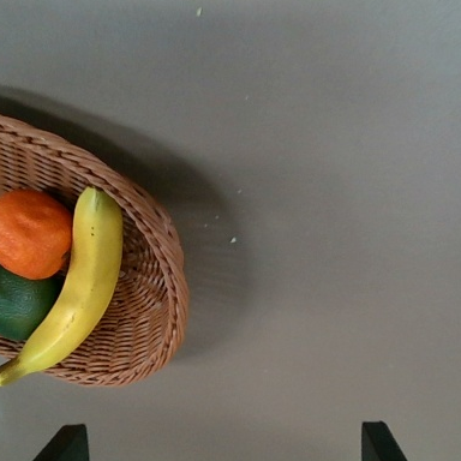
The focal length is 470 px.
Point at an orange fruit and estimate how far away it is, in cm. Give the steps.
Pixel: (25, 231)
Opposite edges: (9, 270), (46, 195)
Apparent size = sqrt((46 - 9)^2 + (270 - 195)^2) = 84 px
Real size: about 6.8 cm
Distance from the camera = focal length * real size / apparent size = 470 * 6.8 / 84 = 38.0 cm
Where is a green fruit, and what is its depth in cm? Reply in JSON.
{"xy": [17, 301], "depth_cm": 40.5}
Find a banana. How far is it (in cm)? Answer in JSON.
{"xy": [83, 299], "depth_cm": 40.4}
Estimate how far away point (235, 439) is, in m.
0.535
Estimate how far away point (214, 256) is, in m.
0.423
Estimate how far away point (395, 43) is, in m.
0.310
